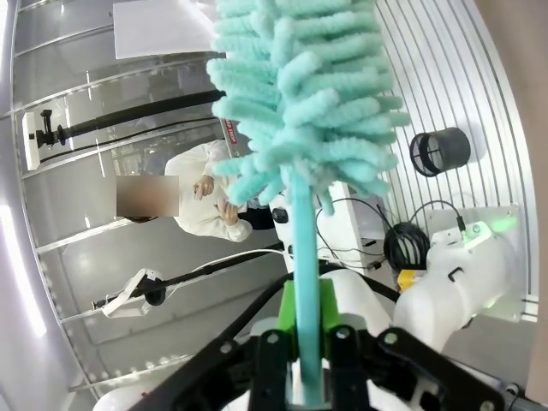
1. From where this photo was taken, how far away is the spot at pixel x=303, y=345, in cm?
11.3cm
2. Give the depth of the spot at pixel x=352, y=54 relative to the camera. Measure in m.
0.108m
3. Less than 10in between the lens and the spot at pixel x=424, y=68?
no
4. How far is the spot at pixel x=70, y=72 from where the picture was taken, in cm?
213.3cm
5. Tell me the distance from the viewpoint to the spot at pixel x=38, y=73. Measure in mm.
2022mm
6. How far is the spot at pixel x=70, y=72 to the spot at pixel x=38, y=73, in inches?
13.6in
